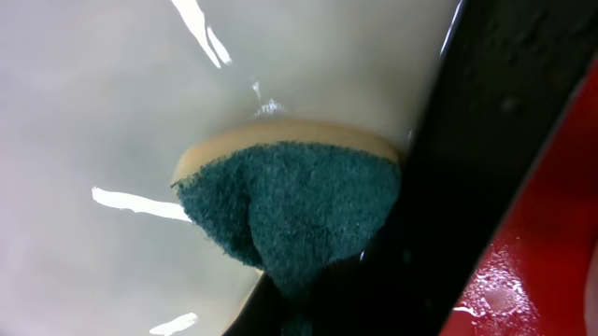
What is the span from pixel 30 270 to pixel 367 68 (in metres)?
0.156

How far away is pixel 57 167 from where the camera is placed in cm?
10.8

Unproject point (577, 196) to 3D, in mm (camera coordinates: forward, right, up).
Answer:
(95, 88, -9)

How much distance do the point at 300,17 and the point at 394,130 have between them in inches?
1.69

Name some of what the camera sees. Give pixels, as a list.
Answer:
- sponge (299, 210)

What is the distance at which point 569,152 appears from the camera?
90mm

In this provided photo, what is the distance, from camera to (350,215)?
7.9 centimetres

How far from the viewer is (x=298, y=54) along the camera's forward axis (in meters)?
0.088

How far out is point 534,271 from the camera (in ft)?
0.351

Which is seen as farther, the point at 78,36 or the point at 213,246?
the point at 213,246

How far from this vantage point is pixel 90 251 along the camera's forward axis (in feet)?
0.396

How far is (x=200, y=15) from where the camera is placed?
8.6cm

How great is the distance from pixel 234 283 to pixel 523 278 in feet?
0.353

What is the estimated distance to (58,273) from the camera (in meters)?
0.126

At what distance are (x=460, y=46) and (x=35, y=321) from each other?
20.2cm

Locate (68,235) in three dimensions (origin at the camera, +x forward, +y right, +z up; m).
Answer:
(0.119, -0.091, -0.026)

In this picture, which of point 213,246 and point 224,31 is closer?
point 224,31
